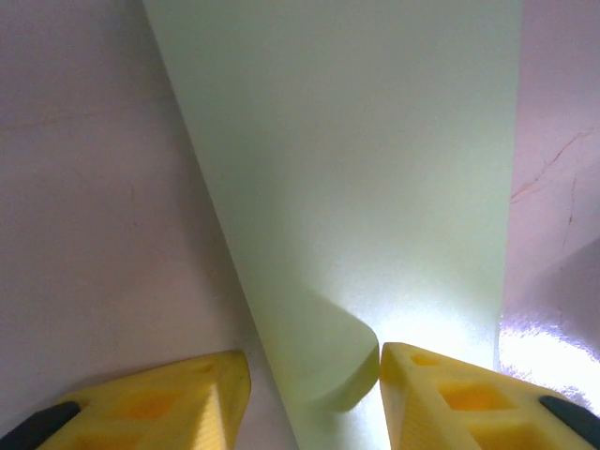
In this photo, of the paper at x=375, y=187 and pixel x=281, y=68, the more distant one is the paper at x=375, y=187.
From where the picture was taken, pixel x=96, y=180 is about six centimetres away.
In the real scene, the paper at x=375, y=187 and pixel x=96, y=180 are separated by six centimetres, point to point.
The estimated depth of pixel x=539, y=85 from the camera is eleven centimetres.
